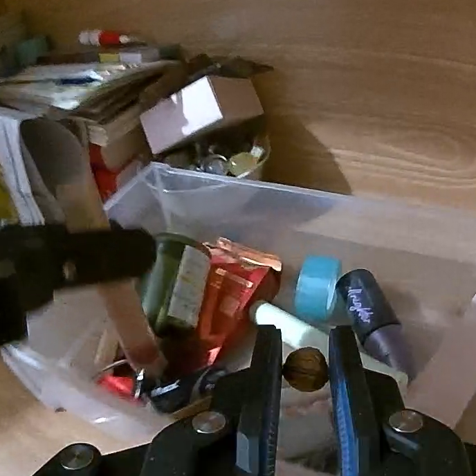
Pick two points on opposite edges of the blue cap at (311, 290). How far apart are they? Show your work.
Real size ≈ 2.5 cm
Edge pixels: (294, 288), (336, 294)
Size in pixels = √((336 - 294)² + (294 - 288)²) = 42 px
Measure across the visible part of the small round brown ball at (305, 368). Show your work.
Real size ≈ 1.4 cm
Edge pixels: (305, 347), (305, 392)
Size in pixels = 392 - 347 = 45 px
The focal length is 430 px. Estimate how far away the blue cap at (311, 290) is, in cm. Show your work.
Depth = focal length × real size / size in pixels = 430 × 2.5 / 42 = 25.6 cm
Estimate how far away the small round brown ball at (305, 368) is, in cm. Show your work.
Depth = focal length × real size / size in pixels = 430 × 1.4 / 45 = 13.4 cm
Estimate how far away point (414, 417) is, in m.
0.078
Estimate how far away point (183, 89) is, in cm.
29.2
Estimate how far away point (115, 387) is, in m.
0.218
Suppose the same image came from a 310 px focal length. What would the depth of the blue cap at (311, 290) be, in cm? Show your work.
Depth = focal length × real size / size in pixels = 310 × 2.5 / 42 = 18.5 cm
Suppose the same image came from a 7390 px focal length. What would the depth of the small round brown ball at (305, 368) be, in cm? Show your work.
Depth = focal length × real size / size in pixels = 7390 × 1.4 / 45 = 229.9 cm
